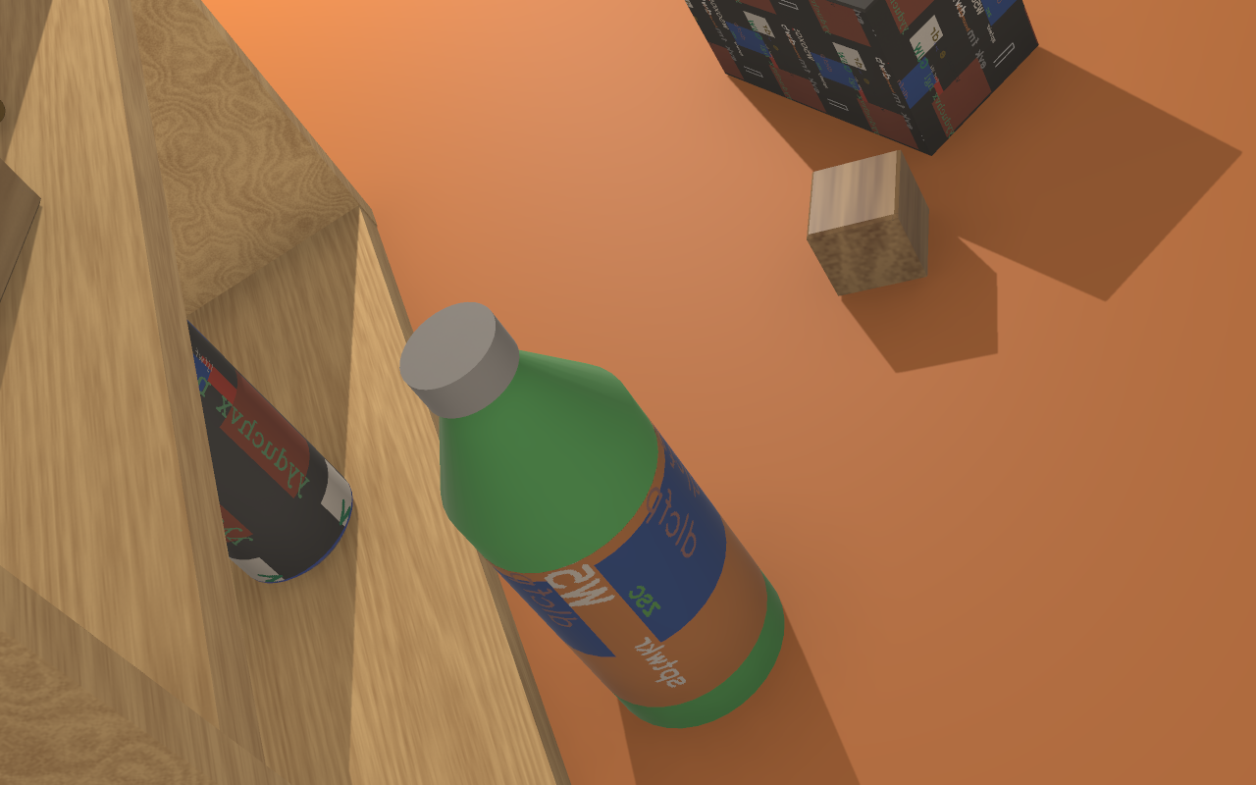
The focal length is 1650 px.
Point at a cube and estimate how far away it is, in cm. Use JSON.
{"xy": [868, 224], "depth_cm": 58.9}
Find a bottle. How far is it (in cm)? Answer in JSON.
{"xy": [594, 521], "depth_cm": 45.8}
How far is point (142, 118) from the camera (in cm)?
52.5
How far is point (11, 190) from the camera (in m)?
0.486
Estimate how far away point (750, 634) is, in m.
0.520
